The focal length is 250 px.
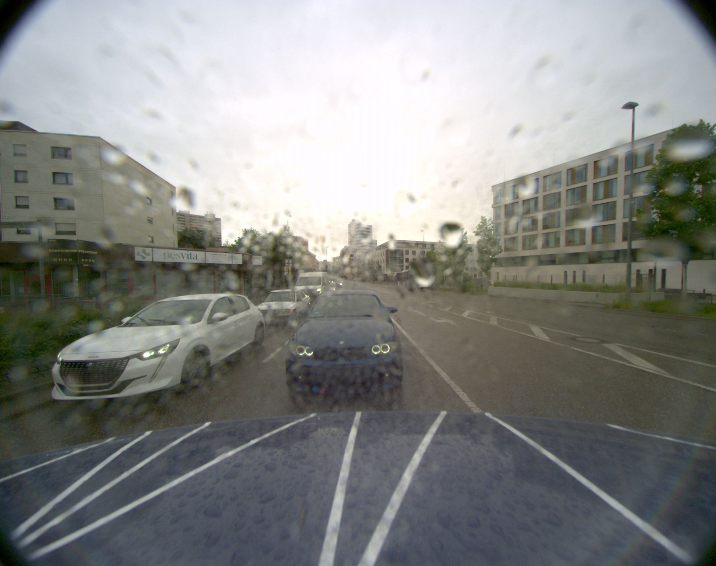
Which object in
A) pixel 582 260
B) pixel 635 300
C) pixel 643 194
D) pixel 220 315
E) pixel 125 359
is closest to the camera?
pixel 125 359

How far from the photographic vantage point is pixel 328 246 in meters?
65.0

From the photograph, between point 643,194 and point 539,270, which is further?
point 539,270

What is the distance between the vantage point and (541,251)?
44132mm

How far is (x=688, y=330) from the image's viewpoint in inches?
300

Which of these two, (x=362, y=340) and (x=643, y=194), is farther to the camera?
(x=643, y=194)

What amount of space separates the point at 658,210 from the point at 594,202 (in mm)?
35827

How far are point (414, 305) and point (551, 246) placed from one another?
4022 cm

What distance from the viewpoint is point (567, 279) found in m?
41.8

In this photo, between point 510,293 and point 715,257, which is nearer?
point 510,293

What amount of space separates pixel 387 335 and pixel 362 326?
0.48 meters

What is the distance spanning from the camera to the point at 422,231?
43.9 m

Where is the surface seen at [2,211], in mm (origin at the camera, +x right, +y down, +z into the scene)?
(-40453, -8366, 28508)

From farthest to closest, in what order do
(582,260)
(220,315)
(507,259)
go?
1. (507,259)
2. (582,260)
3. (220,315)

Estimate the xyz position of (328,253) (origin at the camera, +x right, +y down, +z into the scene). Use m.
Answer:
(-8.08, -8.48, 65.06)

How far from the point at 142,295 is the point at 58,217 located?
2312 centimetres

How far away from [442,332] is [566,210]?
4734 centimetres

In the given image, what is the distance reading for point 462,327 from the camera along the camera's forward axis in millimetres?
8843

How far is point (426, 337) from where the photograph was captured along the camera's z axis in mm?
7428

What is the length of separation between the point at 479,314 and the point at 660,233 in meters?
8.26

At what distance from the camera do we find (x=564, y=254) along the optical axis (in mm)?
41934

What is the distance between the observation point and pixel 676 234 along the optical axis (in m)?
10.5

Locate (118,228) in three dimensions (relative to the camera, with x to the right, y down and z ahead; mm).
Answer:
(-28744, -6855, 30034)
